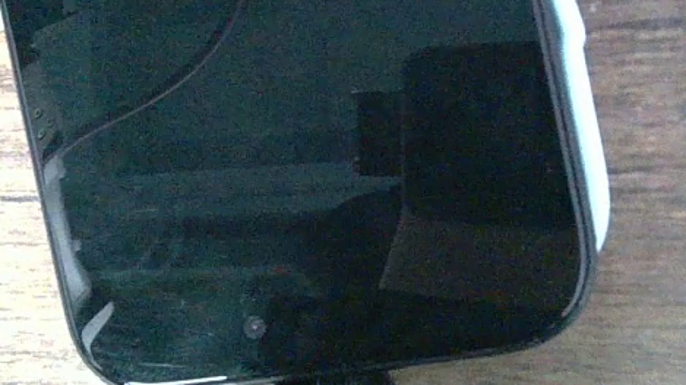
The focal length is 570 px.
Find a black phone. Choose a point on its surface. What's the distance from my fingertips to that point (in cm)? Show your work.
Where the fingertips would meet: at (334, 376), depth ≈ 9.5 cm
Black phone: at (296, 37), depth ≈ 7.5 cm
Ahead = object depth - fingertip depth = 7.5 - 9.5 = -2.0 cm
Right of the fingertips ≈ -0.5 cm
Down from the fingertips ≈ -5.2 cm
Straight-line distance = √(ahead² + right² + down²) = √((-2.0)² + (-0.5)² + (-5.2)²) = 5.6 cm
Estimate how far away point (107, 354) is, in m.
0.084
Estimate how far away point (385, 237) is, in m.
0.076
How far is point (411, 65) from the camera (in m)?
0.074
